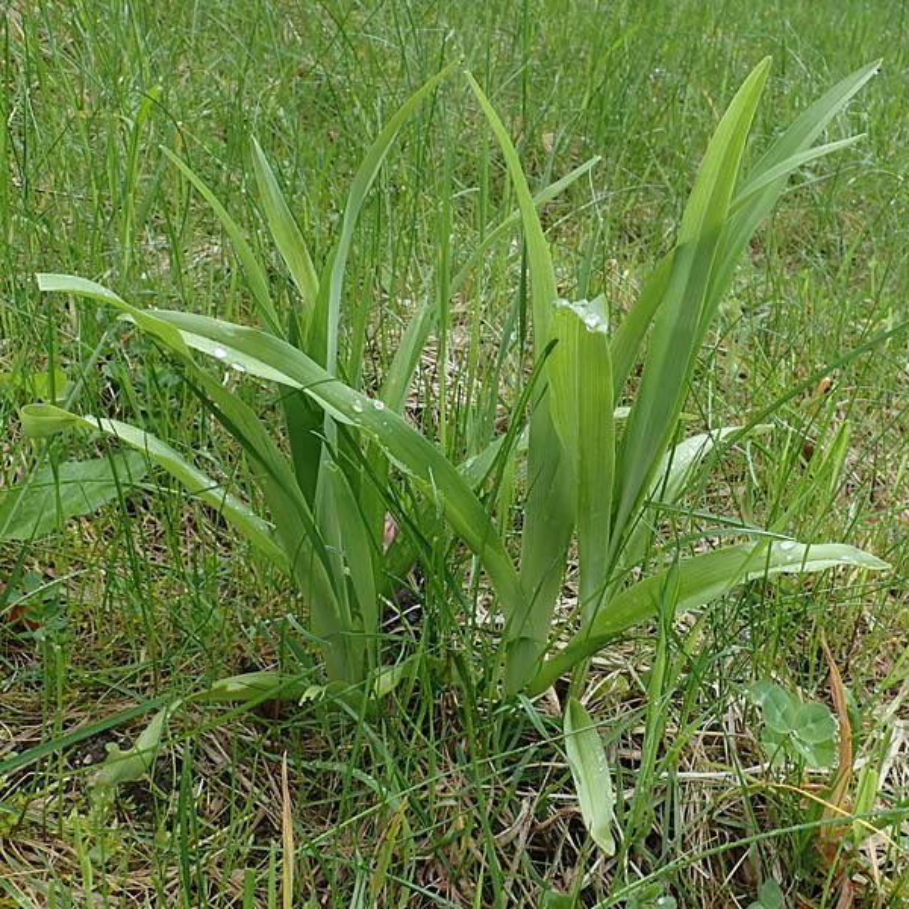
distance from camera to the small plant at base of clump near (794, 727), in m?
0.510 m

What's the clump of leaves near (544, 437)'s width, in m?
0.252 m

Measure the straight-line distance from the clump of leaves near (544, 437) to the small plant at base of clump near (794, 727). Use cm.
12.4 cm

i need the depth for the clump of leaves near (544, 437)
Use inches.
20.8 in

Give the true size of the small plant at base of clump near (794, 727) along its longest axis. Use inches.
1.4 in

